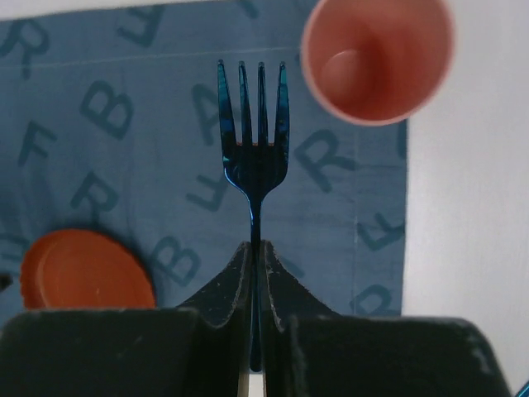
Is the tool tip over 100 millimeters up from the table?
Yes.
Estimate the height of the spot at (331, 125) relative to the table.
Around 0 millimeters.
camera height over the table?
Around 336 millimeters.
